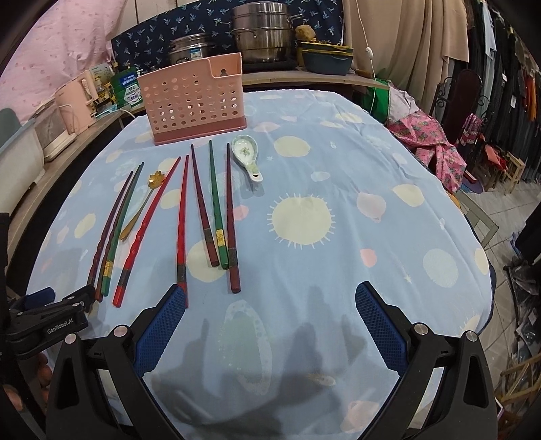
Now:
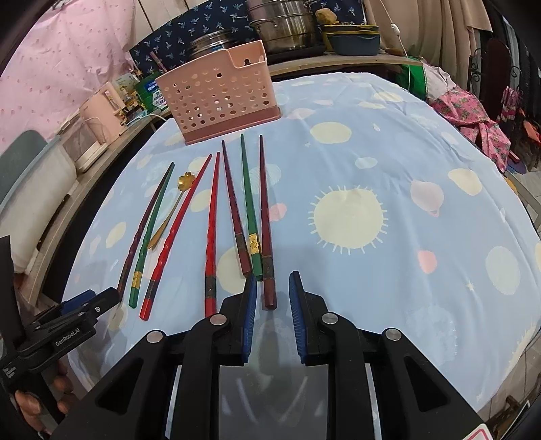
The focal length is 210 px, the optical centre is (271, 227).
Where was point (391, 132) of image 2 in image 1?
[345, 150]
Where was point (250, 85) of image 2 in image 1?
[223, 95]
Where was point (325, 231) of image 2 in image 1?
[281, 229]
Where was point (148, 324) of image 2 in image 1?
[121, 310]
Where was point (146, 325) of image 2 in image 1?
[119, 311]
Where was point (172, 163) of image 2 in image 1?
[142, 161]
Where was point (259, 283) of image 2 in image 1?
[225, 271]
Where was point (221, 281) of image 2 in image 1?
[191, 269]
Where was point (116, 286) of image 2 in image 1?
[86, 275]
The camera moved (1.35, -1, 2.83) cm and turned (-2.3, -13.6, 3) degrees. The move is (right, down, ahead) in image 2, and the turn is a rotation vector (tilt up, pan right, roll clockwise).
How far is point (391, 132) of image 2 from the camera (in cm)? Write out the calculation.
In image 1: (345, 150)
Lens distortion: too large to triangulate
Estimated depth ≈ 22.0 cm
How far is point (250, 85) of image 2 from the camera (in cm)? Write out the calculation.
In image 1: (223, 95)
Lens distortion: too large to triangulate
Estimated depth ≈ 27.4 cm
